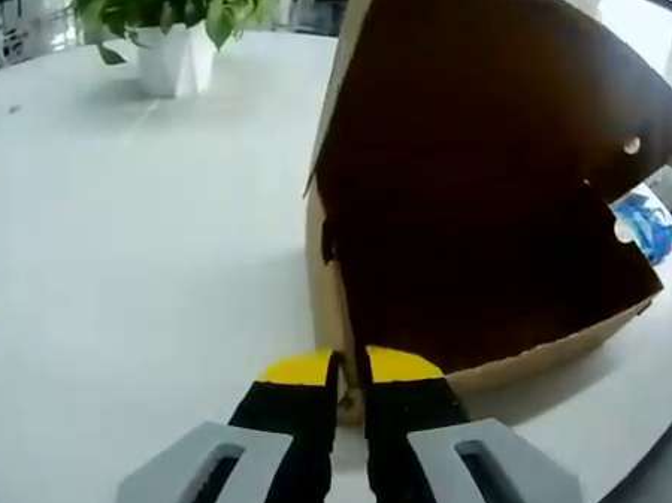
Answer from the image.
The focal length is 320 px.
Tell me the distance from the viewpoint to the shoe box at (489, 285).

24.6 cm

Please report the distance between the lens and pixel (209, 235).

25.9 cm

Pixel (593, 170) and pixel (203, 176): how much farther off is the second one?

8.3 cm

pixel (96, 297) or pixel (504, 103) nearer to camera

Pixel (504, 103)

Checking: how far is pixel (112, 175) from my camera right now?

28.8 cm

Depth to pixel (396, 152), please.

20.3 cm

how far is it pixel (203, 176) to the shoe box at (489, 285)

29.8 cm

